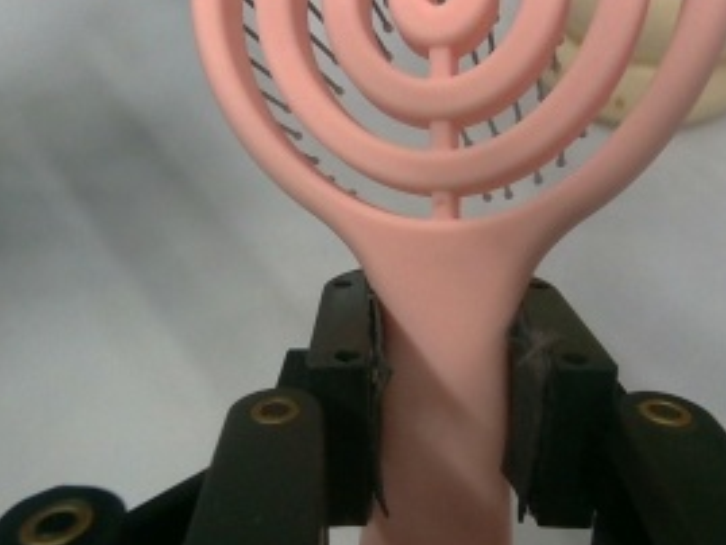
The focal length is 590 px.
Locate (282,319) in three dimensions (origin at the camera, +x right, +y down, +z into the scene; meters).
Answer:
(-0.029, 0.017, 0.216)

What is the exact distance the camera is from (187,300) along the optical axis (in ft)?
0.74

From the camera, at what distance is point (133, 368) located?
214 millimetres

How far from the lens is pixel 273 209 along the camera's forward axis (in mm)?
239

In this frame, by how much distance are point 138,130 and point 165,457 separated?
14.9 cm

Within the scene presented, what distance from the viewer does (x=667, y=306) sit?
0.654ft

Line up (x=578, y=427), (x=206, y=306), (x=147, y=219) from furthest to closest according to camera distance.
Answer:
(x=147, y=219) → (x=206, y=306) → (x=578, y=427)

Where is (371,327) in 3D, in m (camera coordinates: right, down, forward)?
(0.001, 0.007, 0.073)

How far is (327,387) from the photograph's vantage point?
65mm

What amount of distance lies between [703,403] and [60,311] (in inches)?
9.14

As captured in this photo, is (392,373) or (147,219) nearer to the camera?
(392,373)

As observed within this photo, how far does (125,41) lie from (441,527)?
29.6 centimetres

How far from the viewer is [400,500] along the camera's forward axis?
78 mm

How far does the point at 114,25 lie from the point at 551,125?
302 millimetres

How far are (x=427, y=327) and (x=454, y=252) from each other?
0.033ft

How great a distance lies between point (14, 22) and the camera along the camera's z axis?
12.47 inches

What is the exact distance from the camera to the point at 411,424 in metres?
0.08

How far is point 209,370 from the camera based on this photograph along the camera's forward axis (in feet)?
0.69

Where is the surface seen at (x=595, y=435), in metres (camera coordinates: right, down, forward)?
(0.027, 0.019, 0.067)

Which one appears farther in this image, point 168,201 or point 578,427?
point 168,201

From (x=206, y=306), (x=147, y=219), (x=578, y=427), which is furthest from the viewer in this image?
(x=147, y=219)
